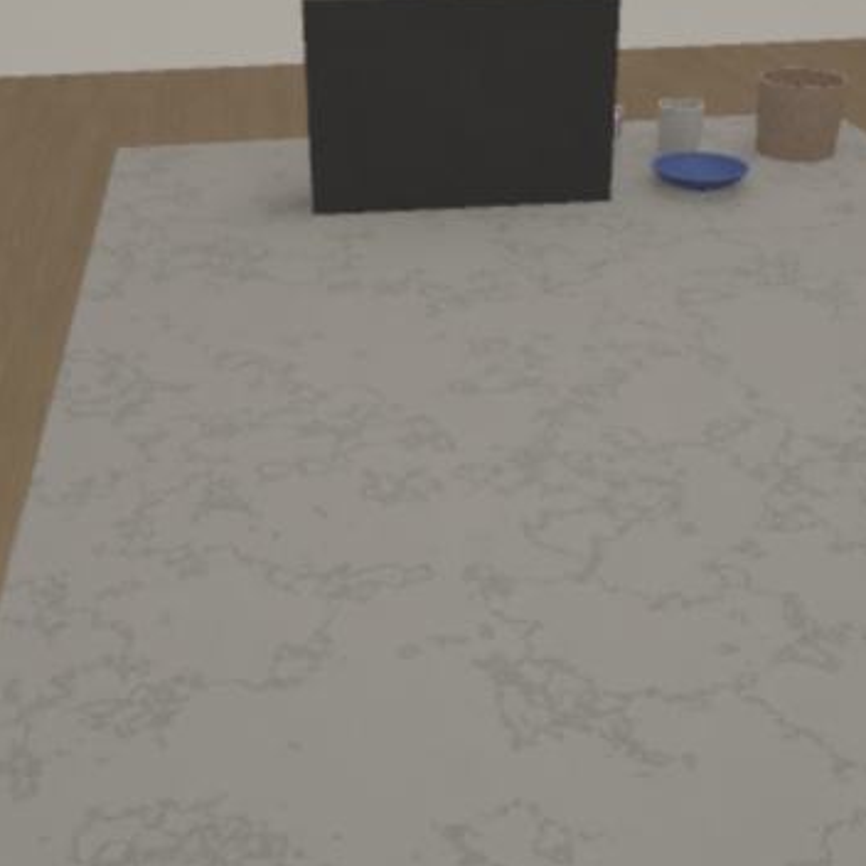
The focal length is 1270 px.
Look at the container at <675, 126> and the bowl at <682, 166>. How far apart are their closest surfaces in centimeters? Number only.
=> 3.4
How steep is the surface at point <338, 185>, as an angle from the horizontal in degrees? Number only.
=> 90
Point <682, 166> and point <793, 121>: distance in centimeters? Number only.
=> 10.7
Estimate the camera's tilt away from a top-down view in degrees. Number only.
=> 61
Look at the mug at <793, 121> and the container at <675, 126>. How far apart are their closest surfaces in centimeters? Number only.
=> 4.8
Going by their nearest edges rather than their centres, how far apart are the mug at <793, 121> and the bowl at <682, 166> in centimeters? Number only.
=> 6.3
